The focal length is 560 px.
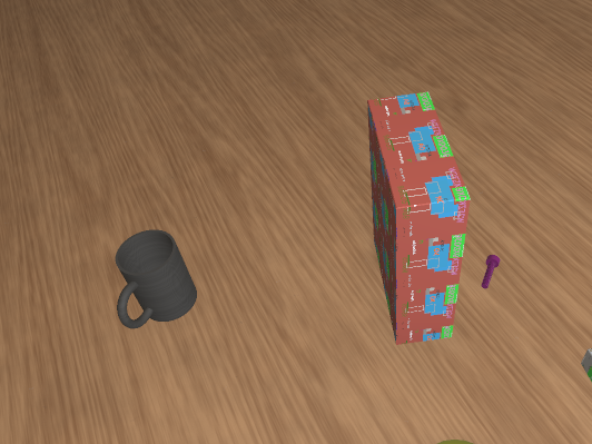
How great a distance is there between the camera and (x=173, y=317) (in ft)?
2.15

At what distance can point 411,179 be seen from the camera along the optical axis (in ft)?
1.54

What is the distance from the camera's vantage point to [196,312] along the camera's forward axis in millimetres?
661

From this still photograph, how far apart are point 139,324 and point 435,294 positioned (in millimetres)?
324

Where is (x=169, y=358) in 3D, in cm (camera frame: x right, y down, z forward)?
(-13.9, 15.1, 62.1)

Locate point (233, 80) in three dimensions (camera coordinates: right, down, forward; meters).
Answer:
(-0.109, -0.245, 1.010)

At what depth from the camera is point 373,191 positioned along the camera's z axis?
2.041 ft

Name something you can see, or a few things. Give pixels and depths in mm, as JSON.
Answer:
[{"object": "mug", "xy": [157, 286], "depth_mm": 614}, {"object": "box", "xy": [416, 216], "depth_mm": 456}, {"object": "bolt", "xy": [491, 266], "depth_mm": 634}]

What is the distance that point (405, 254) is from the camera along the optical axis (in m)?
0.49

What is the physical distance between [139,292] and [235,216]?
19.0 cm

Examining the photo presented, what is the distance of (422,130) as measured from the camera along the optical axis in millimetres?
513

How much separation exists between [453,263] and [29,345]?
1.606ft

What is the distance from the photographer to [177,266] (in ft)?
2.04

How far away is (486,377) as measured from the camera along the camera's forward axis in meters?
0.55
